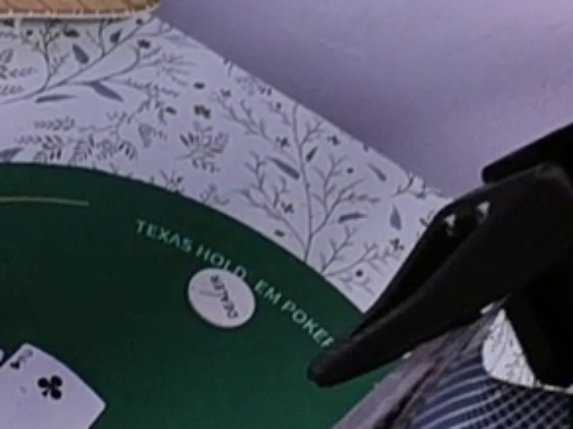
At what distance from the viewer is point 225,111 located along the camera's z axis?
608 mm

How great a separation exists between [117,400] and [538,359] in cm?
25.0

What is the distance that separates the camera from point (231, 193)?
1.748 feet

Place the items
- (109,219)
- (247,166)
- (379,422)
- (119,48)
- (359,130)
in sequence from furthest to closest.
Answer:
(359,130) > (119,48) > (247,166) > (109,219) > (379,422)

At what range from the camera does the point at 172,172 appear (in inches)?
20.56

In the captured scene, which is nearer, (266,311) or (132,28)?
(266,311)

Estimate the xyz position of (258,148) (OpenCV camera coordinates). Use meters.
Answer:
(-0.024, -0.058, 0.590)

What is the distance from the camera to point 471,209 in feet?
0.614

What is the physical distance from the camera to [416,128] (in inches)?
27.90

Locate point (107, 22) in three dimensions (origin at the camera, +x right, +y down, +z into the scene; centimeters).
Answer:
(-17.9, -19.0, 63.4)

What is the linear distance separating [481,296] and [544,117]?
0.554 meters

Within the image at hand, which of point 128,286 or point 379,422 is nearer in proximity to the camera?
point 379,422

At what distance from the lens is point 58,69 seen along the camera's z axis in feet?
1.811

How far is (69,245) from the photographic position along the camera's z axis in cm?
42.8

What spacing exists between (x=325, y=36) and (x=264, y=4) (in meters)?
0.075

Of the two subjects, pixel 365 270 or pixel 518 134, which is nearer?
pixel 365 270

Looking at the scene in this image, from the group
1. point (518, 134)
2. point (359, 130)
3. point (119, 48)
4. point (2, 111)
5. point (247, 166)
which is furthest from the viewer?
point (359, 130)

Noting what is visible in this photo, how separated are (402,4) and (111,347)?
1.459ft

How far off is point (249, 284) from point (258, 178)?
122mm

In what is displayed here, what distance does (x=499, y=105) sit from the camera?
662 mm

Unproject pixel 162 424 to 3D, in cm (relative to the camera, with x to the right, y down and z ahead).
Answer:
(-7.0, 12.1, 36.9)

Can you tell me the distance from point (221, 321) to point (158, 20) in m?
0.374

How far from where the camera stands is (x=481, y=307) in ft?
0.511
